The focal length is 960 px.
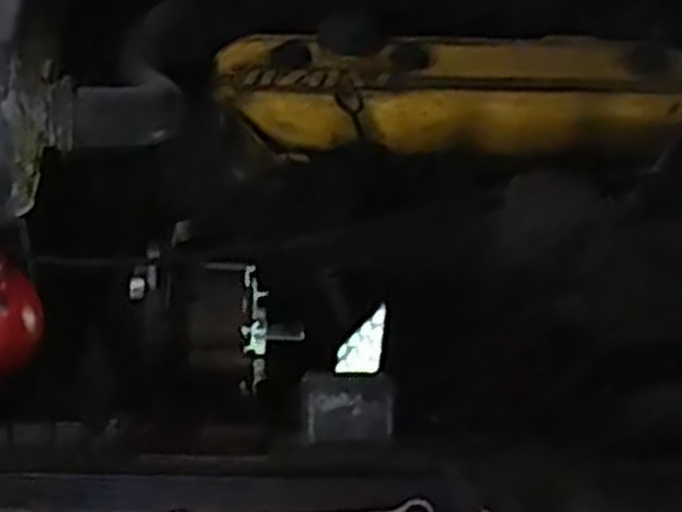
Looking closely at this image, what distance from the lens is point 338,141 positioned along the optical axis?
0.960m

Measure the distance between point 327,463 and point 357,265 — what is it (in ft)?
1.279

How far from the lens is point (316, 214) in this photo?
99.9cm

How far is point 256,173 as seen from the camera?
3.256 ft

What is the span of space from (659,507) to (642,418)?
69 millimetres

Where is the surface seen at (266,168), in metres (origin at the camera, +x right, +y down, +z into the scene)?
(-0.077, -0.088, 0.970)

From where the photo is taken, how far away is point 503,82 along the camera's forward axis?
40.12 inches

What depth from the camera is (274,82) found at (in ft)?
3.084

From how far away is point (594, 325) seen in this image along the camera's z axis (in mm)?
772

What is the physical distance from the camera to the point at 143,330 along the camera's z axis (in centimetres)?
93.5

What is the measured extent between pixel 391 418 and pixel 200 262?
347 mm

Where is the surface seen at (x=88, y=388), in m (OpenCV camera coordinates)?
(-0.264, 0.138, 0.975)

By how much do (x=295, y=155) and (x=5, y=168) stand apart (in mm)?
301

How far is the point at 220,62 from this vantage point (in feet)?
3.236

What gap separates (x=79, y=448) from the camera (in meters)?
0.624

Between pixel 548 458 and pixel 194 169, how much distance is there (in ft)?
1.520

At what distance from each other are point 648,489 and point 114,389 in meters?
0.508

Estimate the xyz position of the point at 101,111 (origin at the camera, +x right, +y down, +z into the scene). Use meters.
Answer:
(-0.201, -0.121, 0.791)
